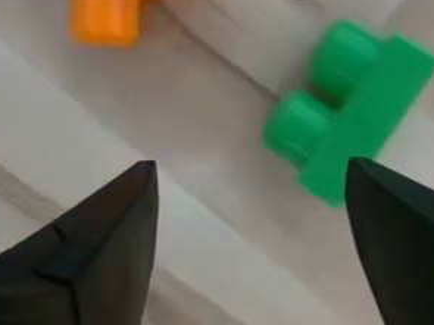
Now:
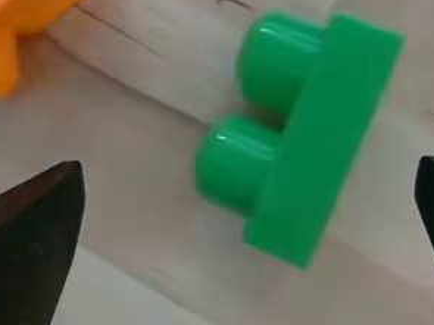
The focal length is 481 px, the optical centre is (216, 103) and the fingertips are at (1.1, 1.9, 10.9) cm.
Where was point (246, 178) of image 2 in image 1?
[305, 141]
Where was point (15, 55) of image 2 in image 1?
[137, 15]
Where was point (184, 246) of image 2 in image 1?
[240, 182]
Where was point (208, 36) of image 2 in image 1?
[286, 24]
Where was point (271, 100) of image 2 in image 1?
[332, 88]
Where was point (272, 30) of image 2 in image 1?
[343, 34]
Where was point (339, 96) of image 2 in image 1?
[385, 95]
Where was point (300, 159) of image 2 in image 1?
[347, 136]
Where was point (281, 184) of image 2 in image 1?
[330, 151]
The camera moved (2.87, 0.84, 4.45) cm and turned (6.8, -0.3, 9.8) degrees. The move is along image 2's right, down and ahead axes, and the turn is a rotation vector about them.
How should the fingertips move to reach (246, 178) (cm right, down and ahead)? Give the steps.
Same point in image 1: (305, 141)
Lens distortion: small
Without the rotation = (305, 141) rotated by (-6.8, 0.3, -9.8) degrees = (319, 183)
Disparity in x = 319 − 246 = 73 px
Pixels from centre = 319 − 216 = 103 px
Depth = (focal length × move right − pixels from centre × move ahead) ÷ disparity = (481 × 2.87 − 103 × 4.45) ÷ 73 = (1380.47 − 458.35) ÷ 73 = 922.12 ÷ 73 = 12.6 cm
Right of the camera = (x − centre x) × depth ÷ focal length = (246 − 216) × 12.6 ÷ 481 = 0.8 cm
Down from the camera = (y − centre y) × depth ÷ focal length = (178 − 103) × 12.6 ÷ 481 = 2.0 cm
From the fingertips = (right, down, depth) − fingertips = (0.8, 2.0, 12.6) − (1.1, 1.9, 10.9) = (-0.3, 0.1, 1.7) cm
Would closing now pinch that exact spot? no
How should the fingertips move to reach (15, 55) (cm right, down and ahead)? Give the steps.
Same point in image 1: (137, 15)
Lens distortion: small
Without the rotation = (137, 15) rotated by (-6.8, 0.3, -9.8) degrees = (132, 87)
Disparity in x = 132 − 15 = 117 px
Pixels from centre = 132 − 216 = -84 px
Depth = (focal length × move right − pixels from centre × move ahead) ÷ disparity = (481 × 2.87 − (-84) × 4.45) ÷ 117 = (1380.47 − (-373.8)) ÷ 117 = 1754.27 ÷ 117 = 15.0 cm
Right of the camera = (x − centre x) × depth ÷ focal length = (15 − 216) × 15.0 ÷ 481 = -6.3 cm
Down from the camera = (y − centre y) × depth ÷ focal length = (55 − 103) × 15.0 ÷ 481 = -1.5 cm
From the fingertips = (right, down, depth) − fingertips = (-6.3, -1.5, 15.0) − (1.1, 1.9, 10.9) = (-7.4, -3.4, 4.1) cm
Would closing now pinch that exact spot? no
